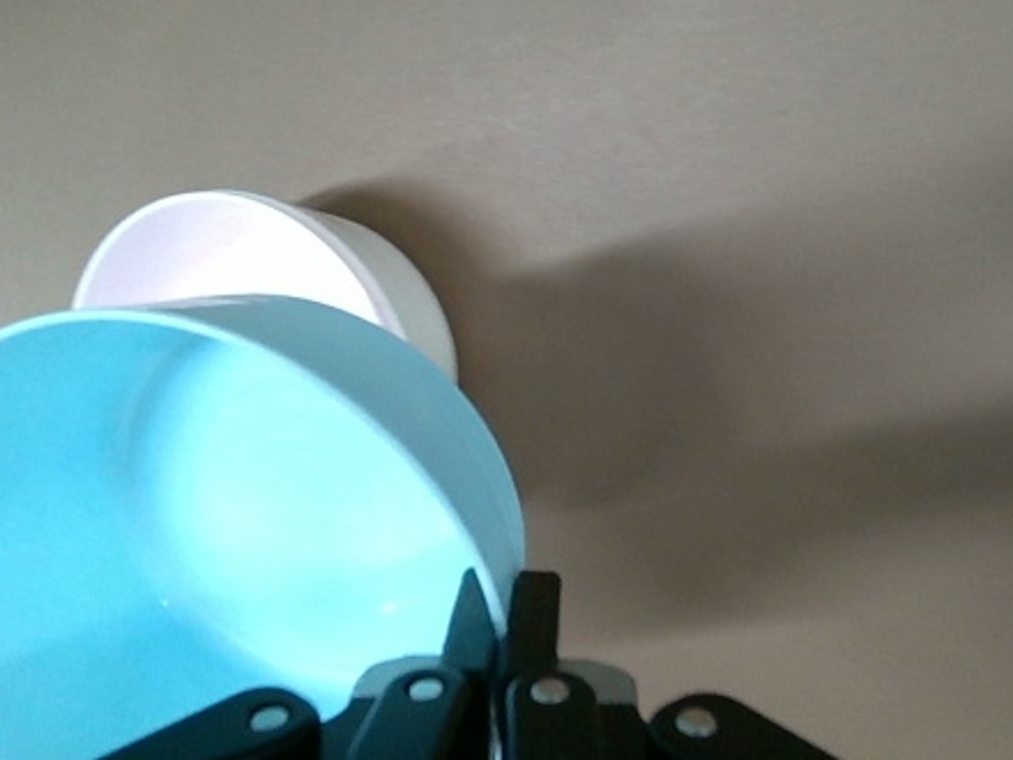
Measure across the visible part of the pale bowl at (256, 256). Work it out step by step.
Actual span ≈ 9.9 cm
Opposite edges: (104, 239), (439, 304)
Span in the image = √((439 − 104)² + (304 − 239)²) = 341 px
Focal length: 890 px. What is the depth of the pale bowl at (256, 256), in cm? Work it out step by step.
Distance from the camera = focal length × actual span / span in the image = 890 × 9.9 / 341 = 25.8 cm
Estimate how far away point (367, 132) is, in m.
0.285
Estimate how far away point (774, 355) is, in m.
0.252
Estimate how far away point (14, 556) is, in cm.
16.8
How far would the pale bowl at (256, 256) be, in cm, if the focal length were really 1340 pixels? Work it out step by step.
Distance from the camera = focal length × actual span / span in the image = 1340 × 9.9 / 341 = 38.9 cm
